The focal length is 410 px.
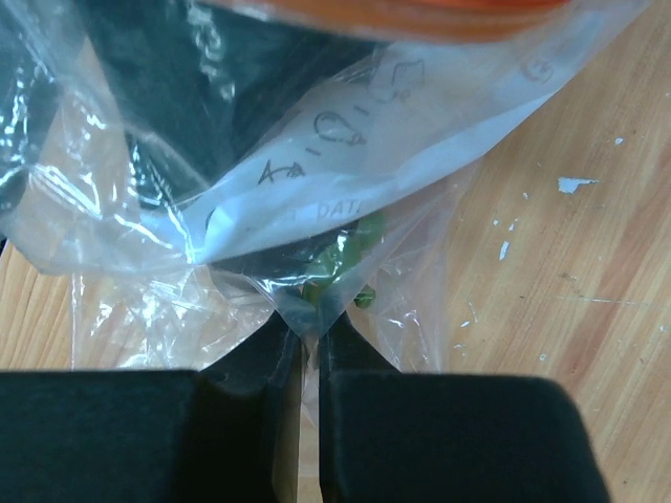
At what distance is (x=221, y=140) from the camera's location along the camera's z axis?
0.099m

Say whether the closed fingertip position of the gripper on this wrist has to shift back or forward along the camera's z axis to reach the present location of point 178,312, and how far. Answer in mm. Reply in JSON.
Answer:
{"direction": "forward", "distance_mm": 35}

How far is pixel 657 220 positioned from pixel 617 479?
4.92 inches

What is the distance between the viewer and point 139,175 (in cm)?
11.0

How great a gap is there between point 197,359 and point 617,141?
21.3 centimetres

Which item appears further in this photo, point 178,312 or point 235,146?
point 178,312

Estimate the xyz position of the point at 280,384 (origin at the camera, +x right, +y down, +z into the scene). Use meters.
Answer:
(-0.009, 0.023, 0.070)

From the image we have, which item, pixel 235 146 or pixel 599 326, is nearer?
pixel 235 146

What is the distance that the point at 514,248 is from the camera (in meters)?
0.186

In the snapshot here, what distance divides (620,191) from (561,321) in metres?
0.065

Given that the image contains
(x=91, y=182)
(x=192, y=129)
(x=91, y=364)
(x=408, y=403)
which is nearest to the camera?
(x=408, y=403)

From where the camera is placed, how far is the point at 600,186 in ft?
0.600

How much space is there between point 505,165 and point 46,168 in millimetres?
200

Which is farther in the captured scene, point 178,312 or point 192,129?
point 178,312

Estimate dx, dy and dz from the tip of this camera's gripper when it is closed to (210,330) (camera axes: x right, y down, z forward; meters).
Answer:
(-0.049, 0.017, 0.035)

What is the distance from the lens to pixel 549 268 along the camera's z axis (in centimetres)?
18.6

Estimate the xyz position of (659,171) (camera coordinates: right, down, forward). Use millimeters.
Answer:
(148, -35, 182)

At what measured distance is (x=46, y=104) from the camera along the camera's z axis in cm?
16.8

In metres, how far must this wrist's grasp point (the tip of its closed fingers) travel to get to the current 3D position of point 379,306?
0.047

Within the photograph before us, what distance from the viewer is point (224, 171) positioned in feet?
0.340

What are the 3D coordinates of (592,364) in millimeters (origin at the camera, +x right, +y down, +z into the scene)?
(122, 54, 190)

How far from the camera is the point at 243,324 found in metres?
0.183

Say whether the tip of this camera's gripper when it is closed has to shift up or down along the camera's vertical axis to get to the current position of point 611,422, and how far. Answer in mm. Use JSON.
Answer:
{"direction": "down", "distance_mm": 63}

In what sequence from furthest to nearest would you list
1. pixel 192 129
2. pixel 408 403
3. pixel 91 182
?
pixel 91 182
pixel 192 129
pixel 408 403

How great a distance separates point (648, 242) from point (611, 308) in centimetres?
3.4

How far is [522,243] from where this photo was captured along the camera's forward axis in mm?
185

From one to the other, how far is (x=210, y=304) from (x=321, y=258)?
71mm
